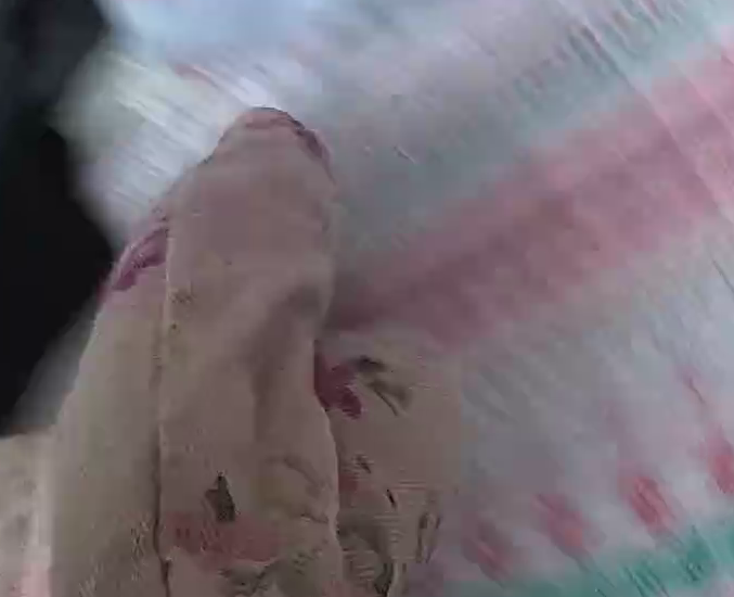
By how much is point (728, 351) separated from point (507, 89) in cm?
15.4

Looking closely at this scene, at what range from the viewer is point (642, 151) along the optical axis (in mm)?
238

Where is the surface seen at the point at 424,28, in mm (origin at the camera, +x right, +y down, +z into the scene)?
(37, -143, 335)

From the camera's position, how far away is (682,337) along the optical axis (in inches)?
7.86

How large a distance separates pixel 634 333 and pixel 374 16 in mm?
236

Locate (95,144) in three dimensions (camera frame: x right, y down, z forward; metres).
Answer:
(-0.247, -0.157, 0.598)

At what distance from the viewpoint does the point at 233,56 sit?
39.2 cm

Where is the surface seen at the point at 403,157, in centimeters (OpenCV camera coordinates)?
(1.9, -6.6, 31.0)

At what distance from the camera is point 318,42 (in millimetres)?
379

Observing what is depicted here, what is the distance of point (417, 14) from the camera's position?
342 millimetres

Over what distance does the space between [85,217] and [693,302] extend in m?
0.45

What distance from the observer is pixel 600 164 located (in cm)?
24.8

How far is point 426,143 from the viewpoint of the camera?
0.30m

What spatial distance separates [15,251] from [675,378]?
0.50 meters

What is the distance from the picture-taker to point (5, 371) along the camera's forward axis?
1.530ft

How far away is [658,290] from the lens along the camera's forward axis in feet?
0.70

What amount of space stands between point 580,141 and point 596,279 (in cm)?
6.3
